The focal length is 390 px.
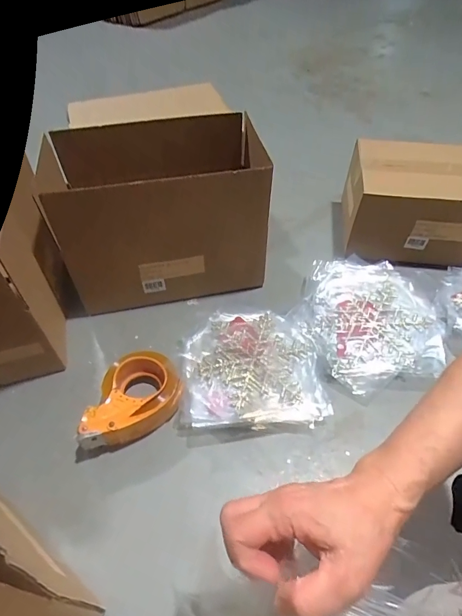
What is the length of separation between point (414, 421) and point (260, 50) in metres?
0.98

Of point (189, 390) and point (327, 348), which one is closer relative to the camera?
point (189, 390)

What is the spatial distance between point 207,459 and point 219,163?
1.796 feet

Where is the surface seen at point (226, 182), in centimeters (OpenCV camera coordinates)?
(-0.7, -19.3, 60.2)

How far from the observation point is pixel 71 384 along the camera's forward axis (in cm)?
64.8

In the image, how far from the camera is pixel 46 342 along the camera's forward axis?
607 mm

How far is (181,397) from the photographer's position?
23.06 inches

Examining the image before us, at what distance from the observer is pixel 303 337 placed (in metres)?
0.66

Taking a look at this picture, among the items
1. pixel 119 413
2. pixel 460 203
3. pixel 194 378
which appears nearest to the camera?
pixel 119 413

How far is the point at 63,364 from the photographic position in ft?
2.16

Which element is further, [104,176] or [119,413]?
[104,176]

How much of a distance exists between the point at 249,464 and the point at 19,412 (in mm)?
365

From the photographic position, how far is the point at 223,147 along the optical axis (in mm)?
745

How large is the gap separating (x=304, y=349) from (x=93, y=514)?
0.39 metres

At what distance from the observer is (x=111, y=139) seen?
0.71 metres

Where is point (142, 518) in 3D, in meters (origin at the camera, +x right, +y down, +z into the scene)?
(-0.116, 0.276, 0.510)

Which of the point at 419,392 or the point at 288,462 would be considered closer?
the point at 288,462

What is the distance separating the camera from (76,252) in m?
0.64

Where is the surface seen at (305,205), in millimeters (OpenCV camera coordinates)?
(247, -337, 1289)

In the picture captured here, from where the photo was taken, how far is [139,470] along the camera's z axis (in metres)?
0.56

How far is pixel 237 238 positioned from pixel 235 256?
4.3 centimetres

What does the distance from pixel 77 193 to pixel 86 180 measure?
0.21 meters

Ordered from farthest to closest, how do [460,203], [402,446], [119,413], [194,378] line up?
[460,203]
[194,378]
[119,413]
[402,446]
